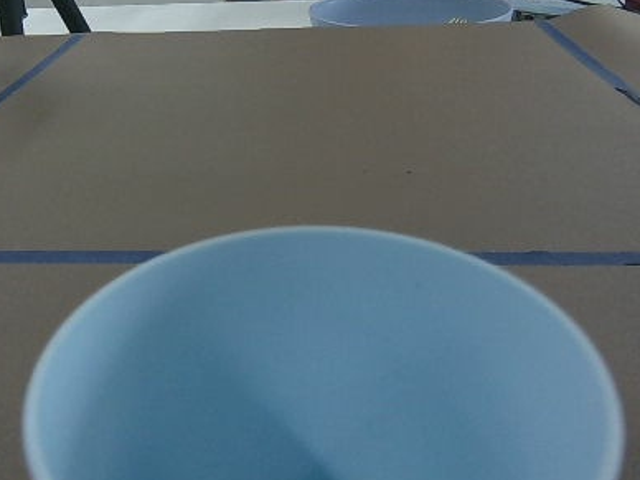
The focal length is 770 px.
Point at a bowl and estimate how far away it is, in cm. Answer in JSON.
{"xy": [312, 378], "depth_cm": 14.4}
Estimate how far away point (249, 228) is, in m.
0.33
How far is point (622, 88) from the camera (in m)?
0.48
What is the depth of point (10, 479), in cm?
20.5
